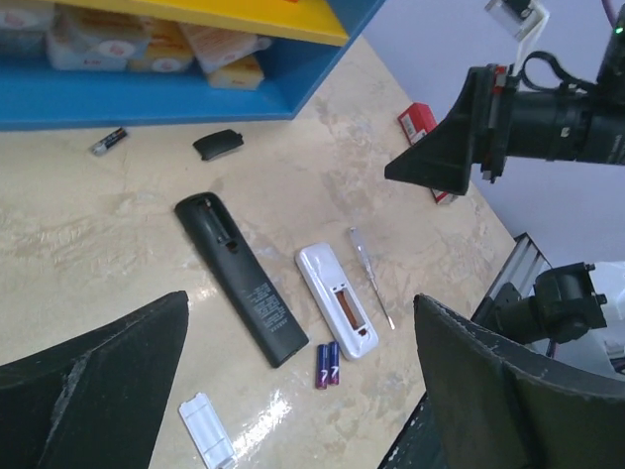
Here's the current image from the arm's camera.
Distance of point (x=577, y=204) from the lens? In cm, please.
71.9 centimetres
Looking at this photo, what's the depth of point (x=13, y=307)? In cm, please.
27.4 centimetres
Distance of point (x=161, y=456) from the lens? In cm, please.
28.1 centimetres
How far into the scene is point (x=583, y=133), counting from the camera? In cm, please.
30.2 centimetres
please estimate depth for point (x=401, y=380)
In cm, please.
44.1 centimetres
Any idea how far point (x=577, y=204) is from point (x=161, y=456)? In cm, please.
78.7 centimetres
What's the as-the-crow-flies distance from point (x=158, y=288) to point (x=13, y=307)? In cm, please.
10.1 centimetres
